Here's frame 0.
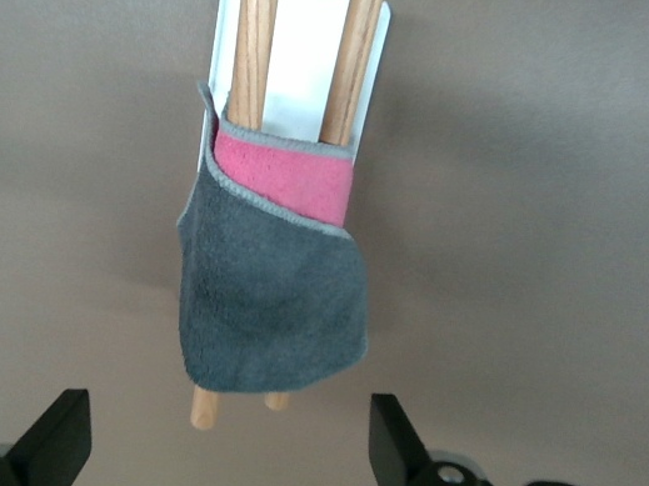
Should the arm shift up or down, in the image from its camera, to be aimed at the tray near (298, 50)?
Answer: up
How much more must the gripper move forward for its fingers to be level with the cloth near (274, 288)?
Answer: 0.073 m
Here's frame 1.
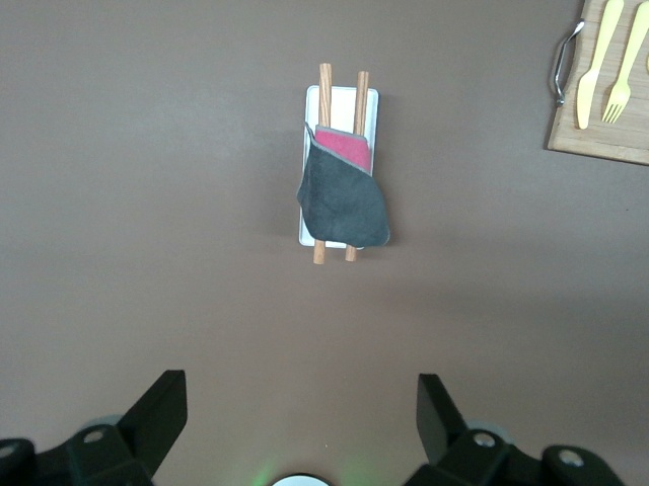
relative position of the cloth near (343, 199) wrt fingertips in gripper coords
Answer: right: 0.029 m, up: 0.094 m and forward: 0.336 m
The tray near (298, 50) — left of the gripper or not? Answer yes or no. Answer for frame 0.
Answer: no
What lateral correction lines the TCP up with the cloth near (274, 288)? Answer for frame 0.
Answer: right: 0.016 m
